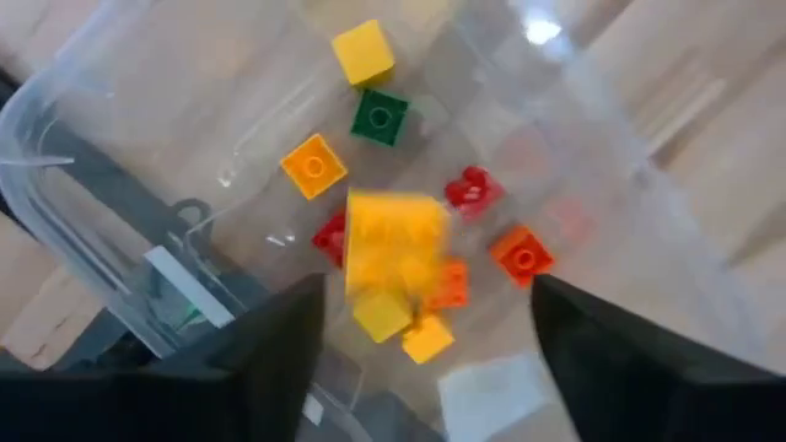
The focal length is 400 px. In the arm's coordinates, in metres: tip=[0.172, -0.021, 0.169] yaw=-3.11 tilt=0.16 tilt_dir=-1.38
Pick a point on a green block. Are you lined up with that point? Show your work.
Green block: pixel (381, 114)
Going straight down, the gripper lands at: (418, 208)
Offset right in the image ≈ -0.025 m
Offset up in the image ≈ 0.062 m
Image right, in the arm's axes = (cos(yaw), sin(yaw)) = (cos(-3.11), sin(-3.11)) = (-1.000, -0.032)
Image up, in the arm's axes = (-sin(yaw), cos(yaw)) = (0.032, -1.000)
Move = offset right * image right + offset up * image up = -0.025 * (-1.000, -0.032) + 0.062 * (0.032, -1.000) = (0.027, -0.061) m
New position = tip + move = (0.172, -0.021) + (0.027, -0.061) = (0.199, -0.082) m
Distance to move = sqrt(0.027^2 + (-0.061)^2) = 0.067 m
Lined up (within 0.02 m)? 0.067 >= 0.02, so no
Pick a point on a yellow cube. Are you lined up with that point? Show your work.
Yellow cube: pixel (361, 48)
Going straight down, the gripper lands at: (418, 208)
Offset right in the image ≈ -0.035 m
Offset up in the image ≈ 0.098 m
Image right, in the arm's axes = (cos(yaw), sin(yaw)) = (cos(-3.11), sin(-3.11)) = (-1.000, -0.032)
Image up, in the arm's axes = (-sin(yaw), cos(yaw)) = (0.032, -1.000)
Move = offset right * image right + offset up * image up = -0.035 * (-1.000, -0.032) + 0.098 * (0.032, -1.000) = (0.038, -0.097) m
New position = tip + move = (0.172, -0.021) + (0.038, -0.097) = (0.210, -0.118) m
Distance to move = sqrt(0.038^2 + (-0.097)^2) = 0.104 m
Lined up (within 0.02 m)? 0.104 >= 0.02, so no
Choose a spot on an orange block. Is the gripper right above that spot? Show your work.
Orange block: pixel (520, 253)
Going straight down, the gripper lands at: (418, 208)
Offset right in the image ≈ 0.070 m
Offset up in the image ≈ -0.031 m
Image right, in the arm's axes = (cos(yaw), sin(yaw)) = (cos(-3.11), sin(-3.11)) = (-1.000, -0.032)
Image up, in the arm's axes = (-sin(yaw), cos(yaw)) = (0.032, -1.000)
Move = offset right * image right + offset up * image up = 0.070 * (-1.000, -0.032) + (-0.031) * (0.032, -1.000) = (-0.071, 0.029) m
New position = tip + move = (0.172, -0.021) + (-0.071, 0.029) = (0.101, 0.008) m
Distance to move = sqrt((-0.071)^2 + 0.029^2) = 0.077 m
Lined up (within 0.02 m)? 0.077 >= 0.02, so no
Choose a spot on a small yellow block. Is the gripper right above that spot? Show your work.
Small yellow block: pixel (315, 170)
Going straight down, the gripper lands at: (418, 208)
Offset right in the image ≈ -0.068 m
Offset up in the image ≈ 0.026 m
Image right, in the arm's axes = (cos(yaw), sin(yaw)) = (cos(-3.11), sin(-3.11)) = (-1.000, -0.032)
Image up, in the arm's axes = (-sin(yaw), cos(yaw)) = (0.032, -1.000)
Move = offset right * image right + offset up * image up = -0.068 * (-1.000, -0.032) + 0.026 * (0.032, -1.000) = (0.069, -0.024) m
New position = tip + move = (0.172, -0.021) + (0.069, -0.024) = (0.241, -0.045) m
Distance to move = sqrt(0.069^2 + (-0.024)^2) = 0.073 m
Lined up (within 0.02 m)? 0.073 >= 0.02, so no
